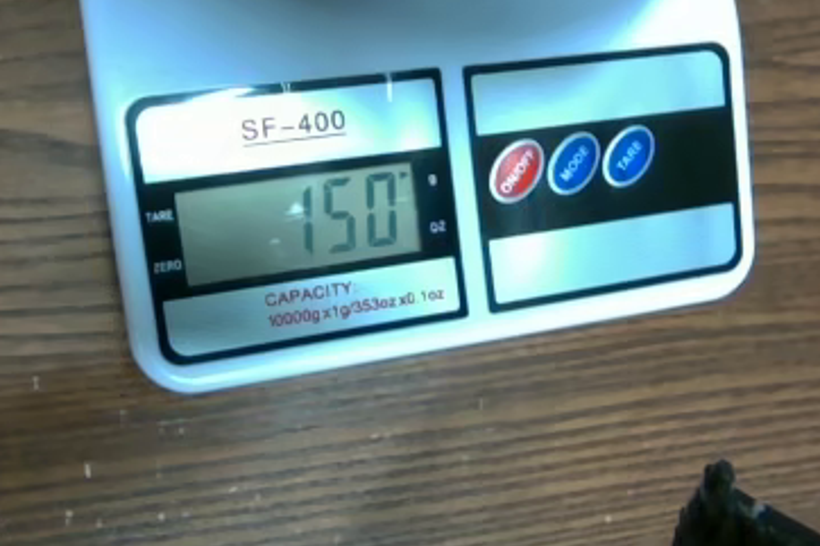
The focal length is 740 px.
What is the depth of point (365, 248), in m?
0.162
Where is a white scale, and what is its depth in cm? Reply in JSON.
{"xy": [424, 173], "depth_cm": 16.4}
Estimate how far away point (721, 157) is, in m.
0.178
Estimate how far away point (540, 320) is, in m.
0.172
